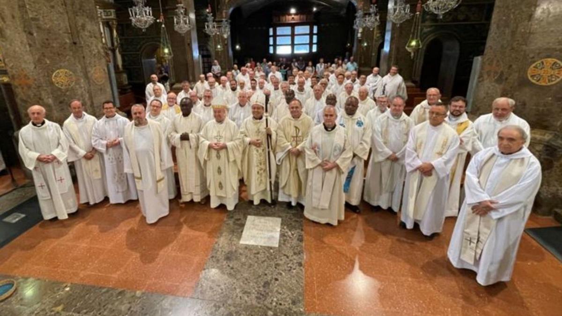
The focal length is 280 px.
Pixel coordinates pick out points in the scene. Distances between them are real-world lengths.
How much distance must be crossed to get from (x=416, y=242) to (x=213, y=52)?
1997 cm

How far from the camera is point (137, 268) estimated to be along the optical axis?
12.2 feet

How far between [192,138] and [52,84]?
11.0 feet

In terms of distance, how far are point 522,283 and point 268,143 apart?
411cm

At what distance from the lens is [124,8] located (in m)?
14.2

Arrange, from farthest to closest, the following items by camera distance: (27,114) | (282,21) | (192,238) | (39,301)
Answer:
(282,21) → (27,114) → (192,238) → (39,301)

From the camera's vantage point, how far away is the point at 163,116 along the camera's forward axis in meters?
5.53

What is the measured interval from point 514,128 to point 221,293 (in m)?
3.81

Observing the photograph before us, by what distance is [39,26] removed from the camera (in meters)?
5.34

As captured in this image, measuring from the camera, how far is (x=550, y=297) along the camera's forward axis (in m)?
3.26

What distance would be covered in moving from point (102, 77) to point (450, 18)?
1473cm

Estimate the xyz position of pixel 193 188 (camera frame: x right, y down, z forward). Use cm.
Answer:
(-170, 59, 536)

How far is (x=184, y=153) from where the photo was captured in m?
5.23

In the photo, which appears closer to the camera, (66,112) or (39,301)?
(39,301)

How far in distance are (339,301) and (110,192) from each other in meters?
4.61

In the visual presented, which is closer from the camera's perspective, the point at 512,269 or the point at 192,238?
the point at 512,269

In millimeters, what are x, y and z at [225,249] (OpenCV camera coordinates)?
(-826, 1366, 4102)

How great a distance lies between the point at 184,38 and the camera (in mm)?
12141

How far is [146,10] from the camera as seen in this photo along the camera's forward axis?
29.6 feet

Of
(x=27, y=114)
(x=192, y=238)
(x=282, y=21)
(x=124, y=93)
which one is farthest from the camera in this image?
(x=282, y=21)

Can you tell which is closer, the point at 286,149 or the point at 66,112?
the point at 286,149

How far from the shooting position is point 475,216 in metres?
3.39

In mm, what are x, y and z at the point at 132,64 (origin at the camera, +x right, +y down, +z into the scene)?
(-9490, -5967, 17641)
